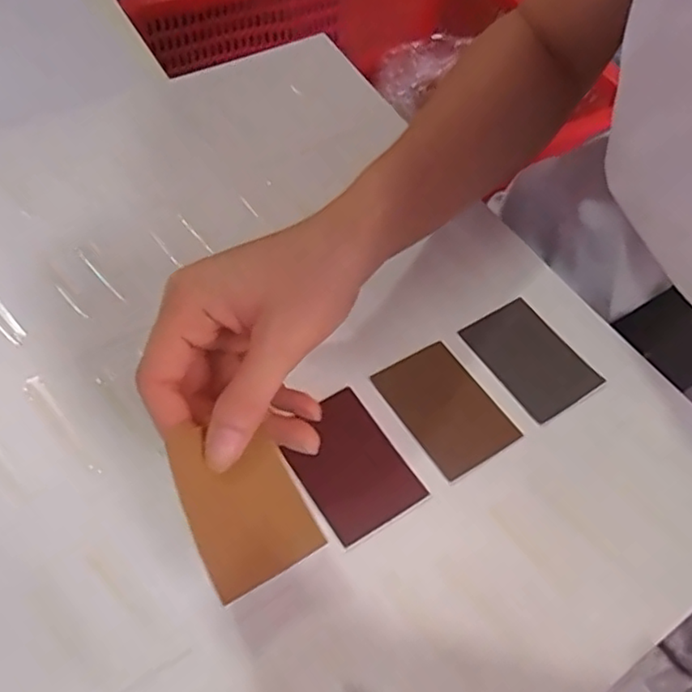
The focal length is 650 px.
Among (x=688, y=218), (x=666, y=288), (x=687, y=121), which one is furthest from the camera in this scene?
(x=666, y=288)

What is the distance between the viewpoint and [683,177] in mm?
281

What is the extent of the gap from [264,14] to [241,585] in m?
0.668

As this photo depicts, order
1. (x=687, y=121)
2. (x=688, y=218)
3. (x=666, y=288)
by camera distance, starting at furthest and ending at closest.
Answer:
(x=666, y=288)
(x=688, y=218)
(x=687, y=121)

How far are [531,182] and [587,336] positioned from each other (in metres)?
0.135

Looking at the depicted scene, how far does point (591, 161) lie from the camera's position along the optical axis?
15.86 inches

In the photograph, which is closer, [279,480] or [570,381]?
[279,480]

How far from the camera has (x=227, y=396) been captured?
10.51 inches

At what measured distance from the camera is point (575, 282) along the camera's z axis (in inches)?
15.95

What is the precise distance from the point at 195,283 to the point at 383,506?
13.0 centimetres

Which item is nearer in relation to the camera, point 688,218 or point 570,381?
point 688,218

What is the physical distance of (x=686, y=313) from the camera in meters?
0.339

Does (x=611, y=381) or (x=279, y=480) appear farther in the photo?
(x=611, y=381)

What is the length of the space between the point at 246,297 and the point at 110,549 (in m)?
0.122

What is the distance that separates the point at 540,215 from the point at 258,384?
253 millimetres

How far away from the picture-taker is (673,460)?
0.324 metres

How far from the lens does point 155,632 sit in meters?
0.256

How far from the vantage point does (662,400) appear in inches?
13.45

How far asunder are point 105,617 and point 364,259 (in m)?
0.180

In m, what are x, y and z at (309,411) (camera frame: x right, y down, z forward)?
(-0.017, 0.030, 0.300)

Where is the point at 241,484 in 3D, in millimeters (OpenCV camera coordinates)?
(-43, 57, 268)

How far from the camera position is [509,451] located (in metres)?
0.319

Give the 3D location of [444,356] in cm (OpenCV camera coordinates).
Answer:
(5.3, 0.6, 35.0)
